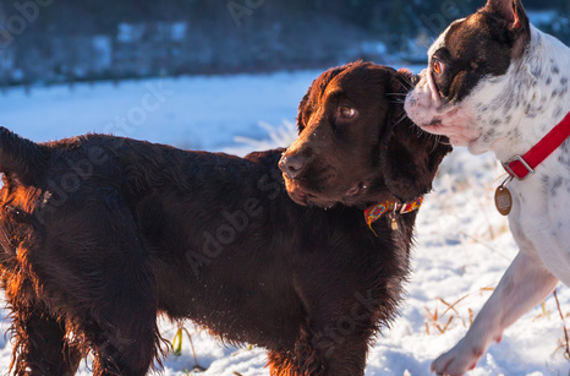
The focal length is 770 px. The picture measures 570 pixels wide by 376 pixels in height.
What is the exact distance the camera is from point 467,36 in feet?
7.79

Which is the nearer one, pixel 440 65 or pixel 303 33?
pixel 440 65

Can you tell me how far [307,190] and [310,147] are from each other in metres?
0.14

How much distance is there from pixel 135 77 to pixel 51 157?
18761mm

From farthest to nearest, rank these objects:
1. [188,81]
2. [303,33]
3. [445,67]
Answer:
[303,33] → [188,81] → [445,67]

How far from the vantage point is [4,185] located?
266 centimetres

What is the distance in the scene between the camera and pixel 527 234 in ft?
7.93

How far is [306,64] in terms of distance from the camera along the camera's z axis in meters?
22.3

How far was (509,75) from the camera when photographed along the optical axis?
7.54 ft

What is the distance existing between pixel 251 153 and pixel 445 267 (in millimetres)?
2559

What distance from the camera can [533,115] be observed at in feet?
7.70

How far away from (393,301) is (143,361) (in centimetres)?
87

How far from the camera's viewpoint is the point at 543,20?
22.6 metres

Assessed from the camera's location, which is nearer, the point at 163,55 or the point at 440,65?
the point at 440,65

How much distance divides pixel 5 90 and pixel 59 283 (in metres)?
17.6

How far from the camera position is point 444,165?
960 cm

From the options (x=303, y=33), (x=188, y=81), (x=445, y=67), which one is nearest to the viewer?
(x=445, y=67)

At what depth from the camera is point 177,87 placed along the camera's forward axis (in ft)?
62.1

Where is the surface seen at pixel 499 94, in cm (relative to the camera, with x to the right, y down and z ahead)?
(66, -29, 230)

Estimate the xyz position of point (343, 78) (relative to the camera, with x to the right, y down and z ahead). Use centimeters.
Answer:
(20, -37, 263)

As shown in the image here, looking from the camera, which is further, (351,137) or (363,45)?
(363,45)

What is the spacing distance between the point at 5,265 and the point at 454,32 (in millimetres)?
1695

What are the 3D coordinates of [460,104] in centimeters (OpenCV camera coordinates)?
(54, -25, 230)
